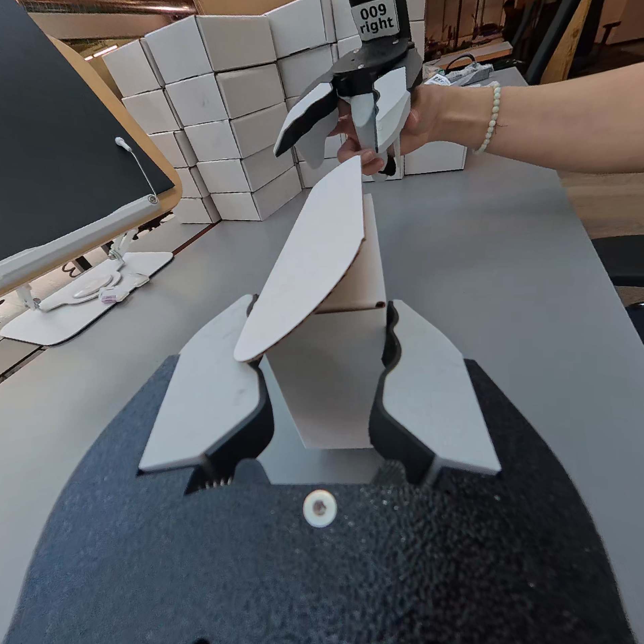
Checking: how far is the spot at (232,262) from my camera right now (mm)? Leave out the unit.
418
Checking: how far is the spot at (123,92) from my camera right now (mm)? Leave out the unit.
456
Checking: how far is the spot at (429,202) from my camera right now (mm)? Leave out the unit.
441
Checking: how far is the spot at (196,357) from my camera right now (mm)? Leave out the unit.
88
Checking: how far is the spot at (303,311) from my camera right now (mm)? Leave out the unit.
81
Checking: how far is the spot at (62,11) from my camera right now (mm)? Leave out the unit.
4467
